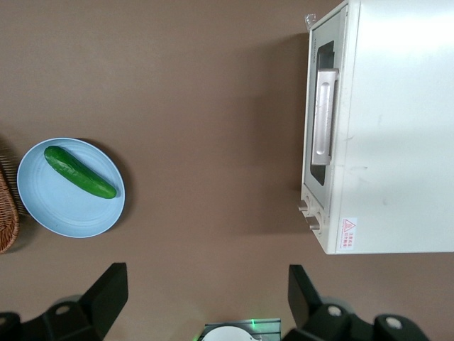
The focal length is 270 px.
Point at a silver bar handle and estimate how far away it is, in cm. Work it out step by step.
Position in the image: (327, 76)
Edges: (319, 164), (327, 69)
Apparent size = sqrt((327 - 319)^2 + (164 - 69)^2) = 95 px
Real size ≈ 13.2 cm
Depth = focal length * real size / apparent size = 270 * 13.2 / 95 = 37.5 cm
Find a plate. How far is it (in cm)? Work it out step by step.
Position in the image: (67, 209)
Edges: (18, 187), (123, 187)
Apparent size = 123 - 18 = 105 px
Real size ≈ 21.7 cm
Depth = focal length * real size / apparent size = 270 * 21.7 / 105 = 55.8 cm
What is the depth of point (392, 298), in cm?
69.8
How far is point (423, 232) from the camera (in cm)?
41.3
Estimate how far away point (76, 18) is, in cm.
50.7
